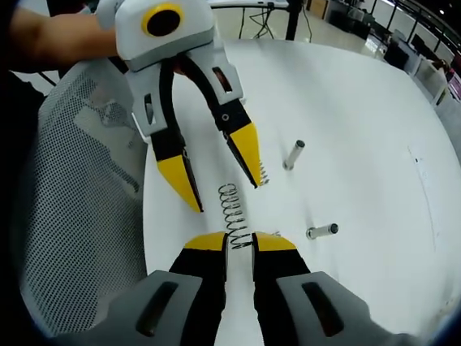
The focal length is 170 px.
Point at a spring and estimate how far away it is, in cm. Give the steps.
Pixel: (230, 200)
Edges: (224, 218), (243, 213)
Size in the image = sqrt((243 - 224)**2 + (218 - 213)**2) = 20 px
Actual size ~ 2.4 cm
Depth = focal length * actual size / size in the image = 170 * 2.4 / 20 = 20.4 cm
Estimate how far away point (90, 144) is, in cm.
19.5
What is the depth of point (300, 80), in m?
0.34
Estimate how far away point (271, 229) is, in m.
0.20
